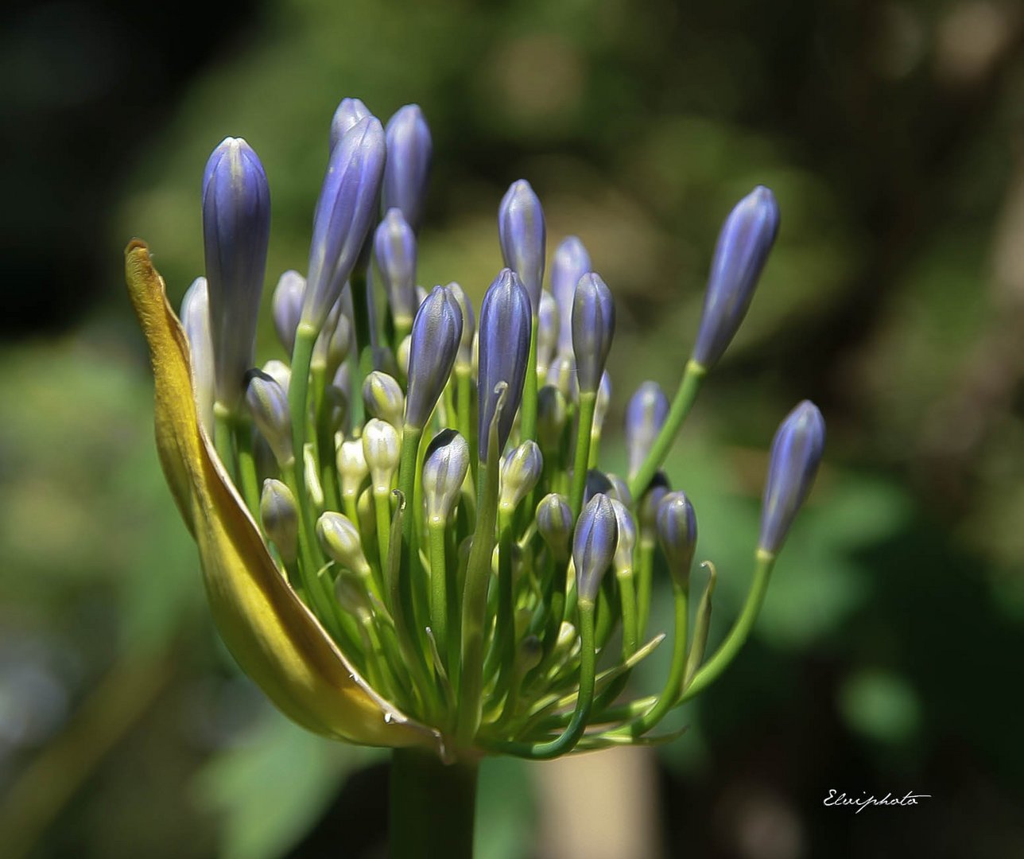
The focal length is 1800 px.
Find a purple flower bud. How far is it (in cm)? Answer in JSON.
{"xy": [234, 258], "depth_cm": 18.8}
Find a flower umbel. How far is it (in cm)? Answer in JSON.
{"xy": [438, 468], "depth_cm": 18.7}
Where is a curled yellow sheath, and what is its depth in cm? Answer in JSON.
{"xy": [244, 555], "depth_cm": 18.5}
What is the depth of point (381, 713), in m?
0.189
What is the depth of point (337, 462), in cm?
20.3
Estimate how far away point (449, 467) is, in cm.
18.6
